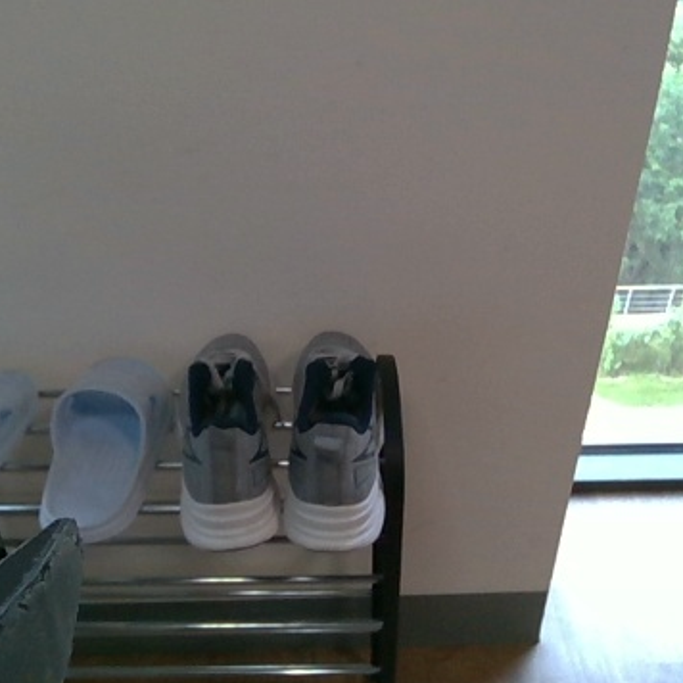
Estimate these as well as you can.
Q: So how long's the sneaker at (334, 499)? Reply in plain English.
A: Roughly 6.9 inches.
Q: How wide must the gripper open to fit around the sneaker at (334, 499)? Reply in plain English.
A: It measures about 2.7 inches.
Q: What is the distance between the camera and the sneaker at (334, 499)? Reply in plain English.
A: Approximately 23.0 inches.
